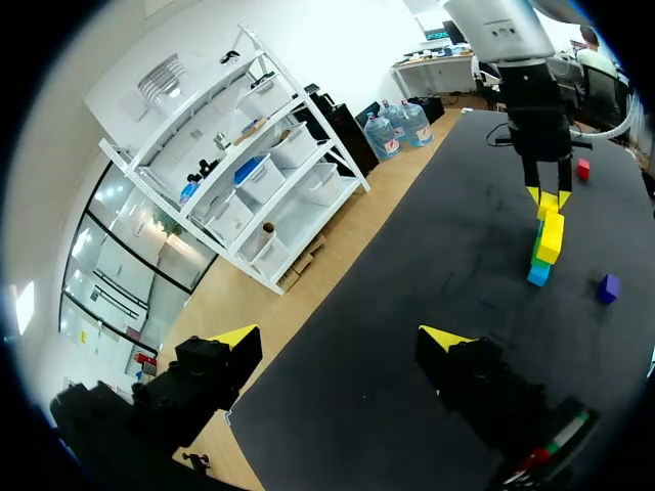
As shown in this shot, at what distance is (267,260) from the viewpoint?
1.436 metres

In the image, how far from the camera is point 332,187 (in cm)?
157.5

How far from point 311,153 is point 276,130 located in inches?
18.75

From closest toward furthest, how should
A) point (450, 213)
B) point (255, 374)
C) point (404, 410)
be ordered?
1. point (404, 410)
2. point (450, 213)
3. point (255, 374)

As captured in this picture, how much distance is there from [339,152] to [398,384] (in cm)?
170.3

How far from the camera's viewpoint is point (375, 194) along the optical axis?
5.522ft

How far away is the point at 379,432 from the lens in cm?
21.8

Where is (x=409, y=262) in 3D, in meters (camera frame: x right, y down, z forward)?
(0.127, 0.022, 0.365)

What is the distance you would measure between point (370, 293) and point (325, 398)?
20.0cm

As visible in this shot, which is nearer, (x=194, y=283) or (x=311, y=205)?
(x=311, y=205)

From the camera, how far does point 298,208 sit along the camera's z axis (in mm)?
1839

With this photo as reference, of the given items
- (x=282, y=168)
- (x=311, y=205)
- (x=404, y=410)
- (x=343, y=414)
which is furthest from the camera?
(x=311, y=205)

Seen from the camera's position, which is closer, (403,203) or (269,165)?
(403,203)

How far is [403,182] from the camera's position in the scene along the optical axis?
158.7 cm

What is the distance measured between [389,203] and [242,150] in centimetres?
108.3

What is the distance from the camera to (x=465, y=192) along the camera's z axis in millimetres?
379

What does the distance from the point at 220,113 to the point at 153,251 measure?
2.100 metres

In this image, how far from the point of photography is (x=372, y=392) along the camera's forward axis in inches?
10.43

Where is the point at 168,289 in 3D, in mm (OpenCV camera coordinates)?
(-2400, 566, 2328)

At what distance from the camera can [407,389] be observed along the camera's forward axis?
24.2cm

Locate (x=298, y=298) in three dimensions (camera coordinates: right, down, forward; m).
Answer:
(-0.276, 0.338, 1.475)

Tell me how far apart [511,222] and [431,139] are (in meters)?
1.799

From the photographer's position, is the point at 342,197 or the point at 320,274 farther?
the point at 342,197
